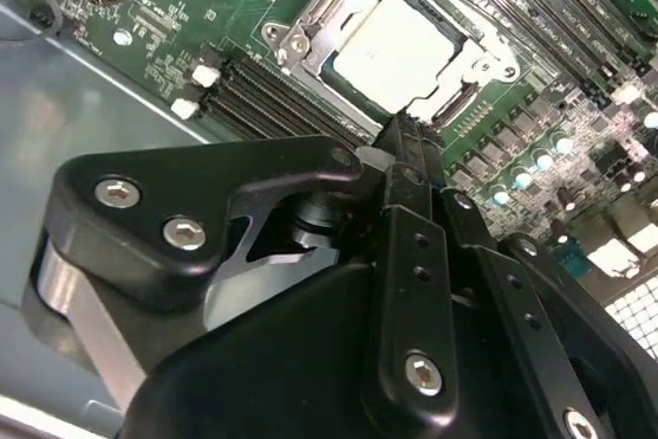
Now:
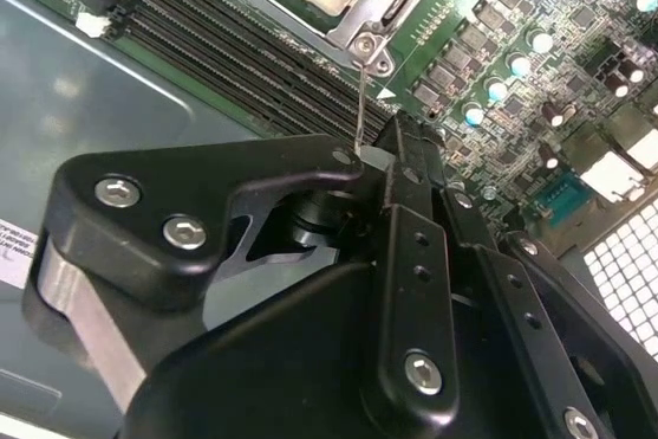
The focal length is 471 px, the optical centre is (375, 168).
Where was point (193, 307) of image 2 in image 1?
on the gripper
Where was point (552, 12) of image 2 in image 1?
[573, 119]
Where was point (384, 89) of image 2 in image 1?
hidden
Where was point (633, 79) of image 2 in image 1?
[636, 179]
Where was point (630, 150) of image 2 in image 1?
[630, 238]
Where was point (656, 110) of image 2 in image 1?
[653, 204]
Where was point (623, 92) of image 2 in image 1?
[627, 188]
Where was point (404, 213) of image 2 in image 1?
on the gripper
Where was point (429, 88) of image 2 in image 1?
[465, 172]
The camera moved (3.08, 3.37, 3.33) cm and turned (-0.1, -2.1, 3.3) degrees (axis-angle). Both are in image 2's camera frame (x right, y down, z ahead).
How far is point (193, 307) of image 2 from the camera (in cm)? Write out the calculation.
Same point in image 1: it moves with the camera, so can't triangulate
Estimated depth ≈ 7.0 cm
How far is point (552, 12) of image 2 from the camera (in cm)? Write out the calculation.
Same point in image 1: (573, 119)
Lens distortion: small
With the camera's turn undone = (573, 119) rotated by (0.1, 2.1, -3.3) degrees = (590, 105)
Disparity in y = 105 − 12 = 93 px
Pixels from centre = 105 − 168 = -63 px
Depth = (focal length × move down − pixels from centre × move ahead) / disparity = (471 × 3.37 − (-63) × 3.33) / 93 = (1587.27 − (-209.79)) / 93 = 1797.06 / 93 = 19.3 cm
